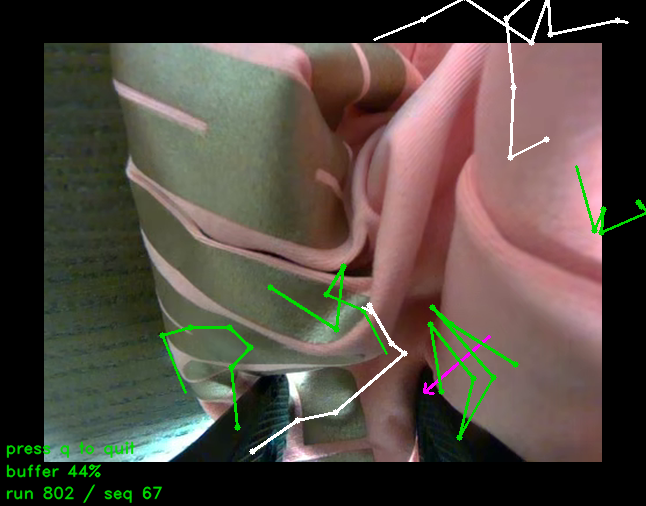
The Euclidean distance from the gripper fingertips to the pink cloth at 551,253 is 6.1 cm.
